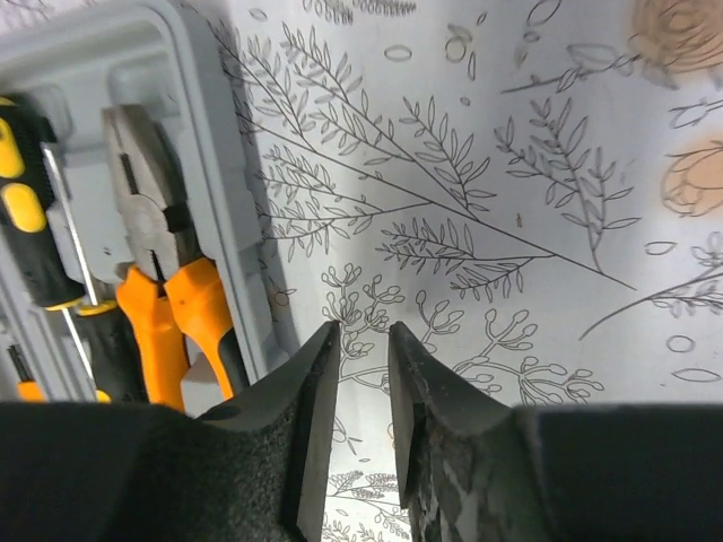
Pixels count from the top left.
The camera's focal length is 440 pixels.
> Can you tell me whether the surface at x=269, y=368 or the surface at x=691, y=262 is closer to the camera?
surface at x=691, y=262
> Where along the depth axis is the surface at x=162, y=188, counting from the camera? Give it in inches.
5.7
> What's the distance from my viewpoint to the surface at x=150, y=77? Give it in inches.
6.1
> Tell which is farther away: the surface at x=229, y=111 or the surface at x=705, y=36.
surface at x=229, y=111
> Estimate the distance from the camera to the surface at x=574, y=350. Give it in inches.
5.5
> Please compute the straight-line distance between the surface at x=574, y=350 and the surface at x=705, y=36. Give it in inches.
3.5
